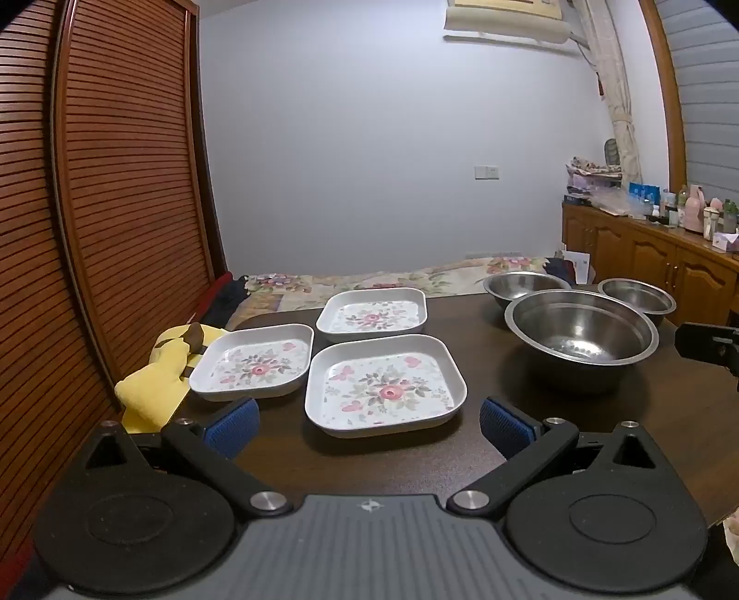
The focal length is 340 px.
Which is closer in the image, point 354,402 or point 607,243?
point 354,402

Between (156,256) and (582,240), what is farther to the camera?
(582,240)

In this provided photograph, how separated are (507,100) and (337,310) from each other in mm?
2156

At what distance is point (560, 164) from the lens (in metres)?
1.967

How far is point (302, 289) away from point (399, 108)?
1373 millimetres

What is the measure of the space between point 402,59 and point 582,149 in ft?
4.553

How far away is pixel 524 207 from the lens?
211.8 cm

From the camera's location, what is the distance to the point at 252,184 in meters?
2.081

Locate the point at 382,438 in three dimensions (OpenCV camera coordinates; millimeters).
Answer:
(7, 99, 284)

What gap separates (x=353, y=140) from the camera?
197.0 centimetres

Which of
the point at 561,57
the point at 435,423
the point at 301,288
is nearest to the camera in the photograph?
the point at 435,423

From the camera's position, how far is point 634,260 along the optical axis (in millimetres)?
1379

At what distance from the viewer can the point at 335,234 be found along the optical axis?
2.227 metres

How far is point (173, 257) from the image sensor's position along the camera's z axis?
1.035 meters

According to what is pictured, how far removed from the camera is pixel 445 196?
211.8 cm

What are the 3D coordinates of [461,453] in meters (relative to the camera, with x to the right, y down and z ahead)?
(0.070, 0.105, 0.257)

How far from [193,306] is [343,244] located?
1.279 metres
